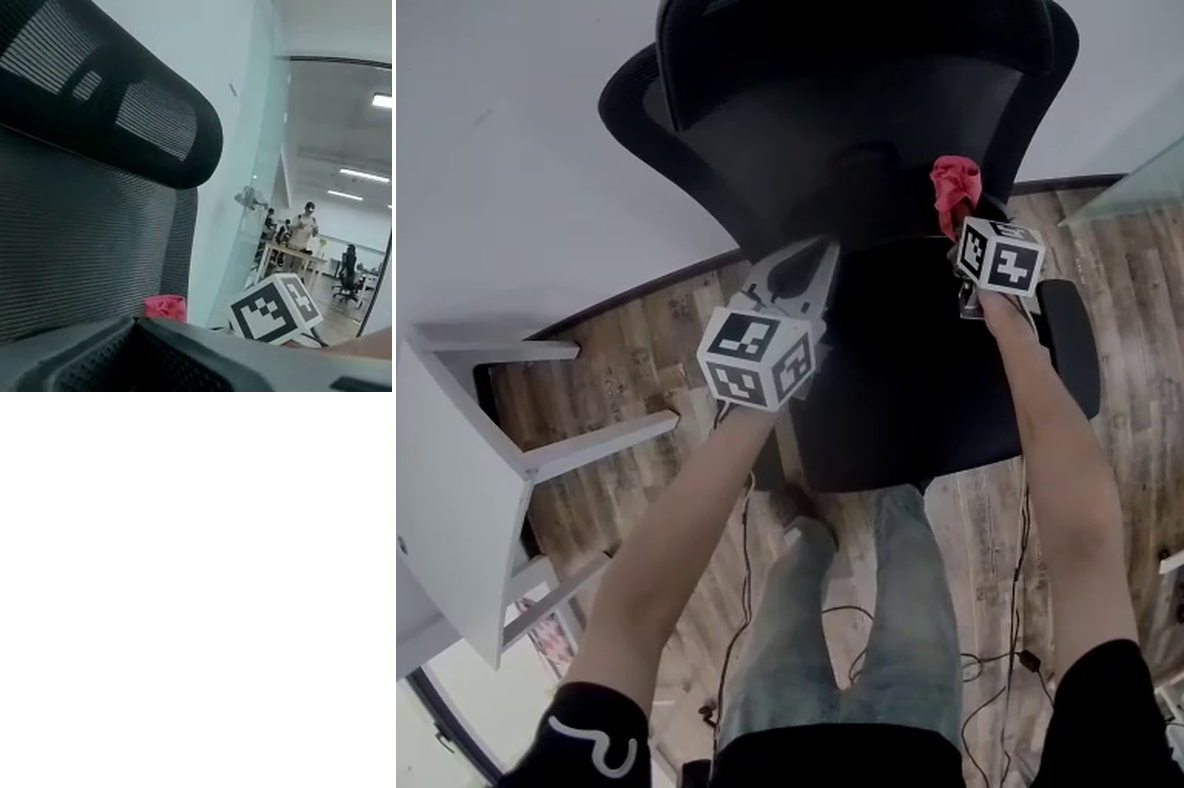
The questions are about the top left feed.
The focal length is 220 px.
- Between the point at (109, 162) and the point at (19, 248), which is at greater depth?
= point at (109, 162)
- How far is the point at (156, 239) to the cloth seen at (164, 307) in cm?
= 11
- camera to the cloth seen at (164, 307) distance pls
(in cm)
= 28
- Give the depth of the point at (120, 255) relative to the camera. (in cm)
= 28
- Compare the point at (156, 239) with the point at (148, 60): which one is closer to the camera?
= point at (148, 60)
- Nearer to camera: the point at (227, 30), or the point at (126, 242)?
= point at (126, 242)
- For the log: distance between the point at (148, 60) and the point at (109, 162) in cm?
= 15
